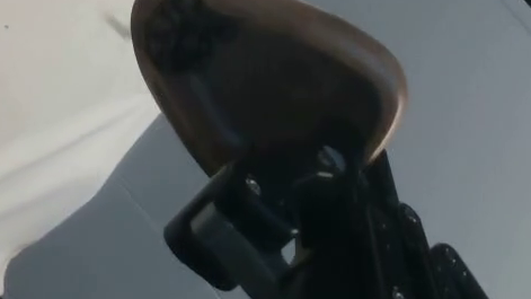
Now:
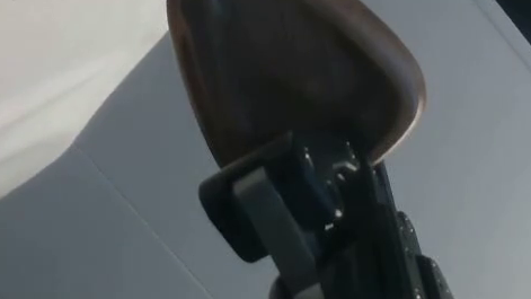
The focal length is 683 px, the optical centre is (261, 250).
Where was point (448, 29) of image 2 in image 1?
[504, 66]
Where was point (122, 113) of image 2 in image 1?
[172, 161]
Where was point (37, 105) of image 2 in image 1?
[59, 144]
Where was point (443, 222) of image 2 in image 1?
[507, 268]
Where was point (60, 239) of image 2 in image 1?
[112, 289]
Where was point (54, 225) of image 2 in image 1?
[107, 274]
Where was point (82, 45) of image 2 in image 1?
[100, 81]
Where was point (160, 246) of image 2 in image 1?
[210, 295]
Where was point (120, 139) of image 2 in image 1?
[170, 187]
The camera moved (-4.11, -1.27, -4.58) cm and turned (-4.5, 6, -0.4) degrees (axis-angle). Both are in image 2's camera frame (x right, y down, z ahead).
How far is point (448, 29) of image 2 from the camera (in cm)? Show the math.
In image 1: (504, 66)
Lens distortion: small
Corrected for the turn = (504, 66) rotated by (4.5, -6, 0.4) degrees = (432, 15)
Parallax in x = 432 - 448 = -16 px
Pixels from centre = 432 - 261 = 171 px
Depth = (focal length * move right - pixels from centre * move ahead) / parallax = (683 * (-4.11) - 171 * (-4.58)) / (-16) = (-2807.13 - (-783.18)) / (-16) = -2023.95 / (-16) = 126.5 cm
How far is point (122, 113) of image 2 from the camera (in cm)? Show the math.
In image 1: (172, 161)
Lens distortion: small
Corrected for the turn = (172, 161) rotated by (4.5, -6, 0.4) degrees = (97, 103)
Parallax in x = 97 - 122 = -25 px
Pixels from centre = 97 - 261 = -164 px
Depth = (focal length * move right - pixels from centre * move ahead) / parallax = (683 * (-4.11) - (-164) * (-4.58)) / (-25) = (-2807.13 - 751.12) / (-25) = -3558.25 / (-25) = 142.3 cm
